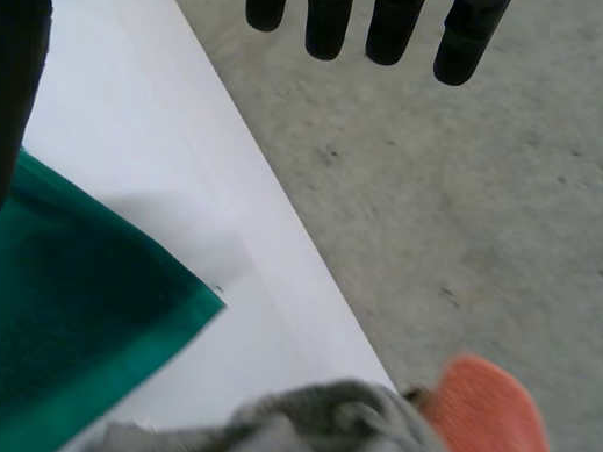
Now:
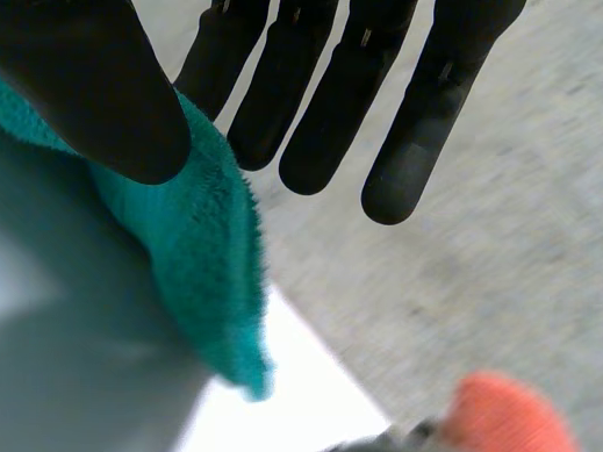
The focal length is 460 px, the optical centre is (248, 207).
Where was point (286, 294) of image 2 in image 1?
[325, 250]
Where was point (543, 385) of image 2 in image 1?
[555, 388]
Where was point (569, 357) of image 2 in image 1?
[590, 369]
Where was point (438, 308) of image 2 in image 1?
[468, 294]
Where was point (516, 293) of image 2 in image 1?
[551, 297]
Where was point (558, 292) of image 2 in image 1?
[595, 305]
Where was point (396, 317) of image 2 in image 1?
[425, 294]
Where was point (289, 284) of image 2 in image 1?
[330, 241]
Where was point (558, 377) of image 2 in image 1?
[573, 385]
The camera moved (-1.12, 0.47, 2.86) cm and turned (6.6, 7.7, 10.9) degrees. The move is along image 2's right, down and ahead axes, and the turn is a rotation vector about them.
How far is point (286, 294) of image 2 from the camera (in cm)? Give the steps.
Same point in image 1: (325, 250)
Lens distortion: small
With the camera's turn undone = (325, 250) rotated by (-6.6, -7.7, -10.9) degrees = (275, 293)
Disparity in x = 275 − 286 = -11 px
Pixels from centre = 275 − 248 = 27 px
Depth = (focal length × move right − pixels from centre × move ahead) / disparity = (460 × (-1.12) − 27 × 2.86) / (-11) = (-515.2 − 77.22) / (-11) = -592.42 / (-11) = 53.9 cm
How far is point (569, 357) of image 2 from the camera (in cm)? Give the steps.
Same point in image 1: (590, 369)
Lens distortion: small
With the camera's turn undone = (590, 369) rotated by (-6.6, -7.7, -10.9) degrees = (540, 353)
Disparity in x = 540 − 569 = -29 px
Pixels from centre = 540 − 248 = 292 px
Depth = (focal length × move right − pixels from centre × move ahead) / disparity = (460 × (-1.12) − 292 × 2.86) / (-29) = (-515.2 − 835.12) / (-29) = -1350.32 / (-29) = 46.6 cm
